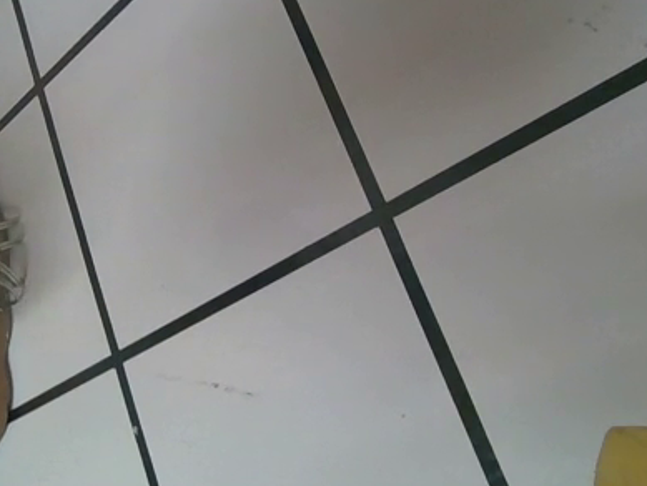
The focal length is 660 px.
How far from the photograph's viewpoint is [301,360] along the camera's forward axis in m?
0.164

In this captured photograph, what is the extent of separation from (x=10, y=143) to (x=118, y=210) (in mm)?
65

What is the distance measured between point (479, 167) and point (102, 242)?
0.121 metres

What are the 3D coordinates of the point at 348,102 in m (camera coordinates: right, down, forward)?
(0.006, -0.034, 0.157)

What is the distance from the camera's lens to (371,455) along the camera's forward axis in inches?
6.04

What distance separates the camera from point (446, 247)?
0.473 ft

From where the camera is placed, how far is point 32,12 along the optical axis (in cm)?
22.5

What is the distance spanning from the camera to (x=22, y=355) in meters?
0.225

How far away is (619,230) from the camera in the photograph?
12.7 cm

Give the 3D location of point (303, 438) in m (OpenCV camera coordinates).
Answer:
(-0.005, 0.048, 0.163)

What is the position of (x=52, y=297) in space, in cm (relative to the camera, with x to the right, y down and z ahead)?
(-9.2, 1.8, 21.7)

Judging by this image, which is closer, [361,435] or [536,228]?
[536,228]

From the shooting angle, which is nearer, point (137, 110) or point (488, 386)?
point (488, 386)

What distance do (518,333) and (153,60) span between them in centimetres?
12.8

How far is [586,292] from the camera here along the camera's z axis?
0.129 meters

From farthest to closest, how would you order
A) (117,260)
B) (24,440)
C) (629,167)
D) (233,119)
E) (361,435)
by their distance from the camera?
(24,440) > (117,260) > (233,119) > (361,435) > (629,167)

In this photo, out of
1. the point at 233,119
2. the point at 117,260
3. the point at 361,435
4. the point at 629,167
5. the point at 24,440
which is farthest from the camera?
the point at 24,440

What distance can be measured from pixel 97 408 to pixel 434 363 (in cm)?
11.5

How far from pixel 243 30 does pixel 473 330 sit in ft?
0.320

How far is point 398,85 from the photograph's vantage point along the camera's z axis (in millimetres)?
150

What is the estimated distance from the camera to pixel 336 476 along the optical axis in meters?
0.158

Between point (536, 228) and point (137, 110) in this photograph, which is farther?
point (137, 110)

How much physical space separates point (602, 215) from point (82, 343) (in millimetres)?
158
